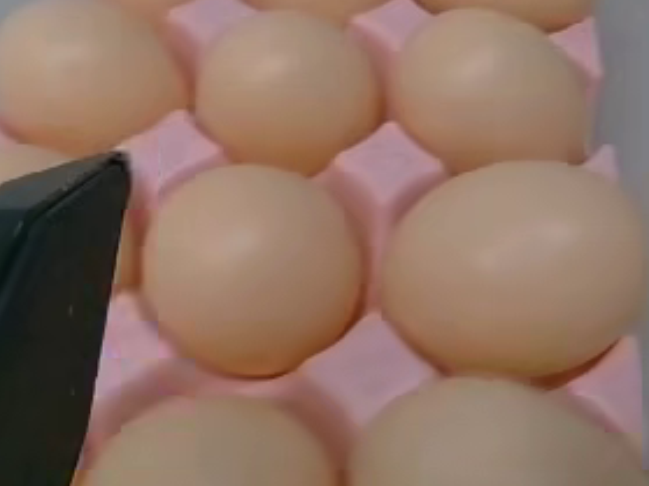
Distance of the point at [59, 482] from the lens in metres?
0.082 m
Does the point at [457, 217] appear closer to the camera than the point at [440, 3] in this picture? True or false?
True
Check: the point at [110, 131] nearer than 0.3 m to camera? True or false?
True
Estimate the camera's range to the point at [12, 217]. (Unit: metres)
0.077 m
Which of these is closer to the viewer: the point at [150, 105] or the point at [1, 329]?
The point at [1, 329]
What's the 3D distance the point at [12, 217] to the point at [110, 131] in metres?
0.117 m
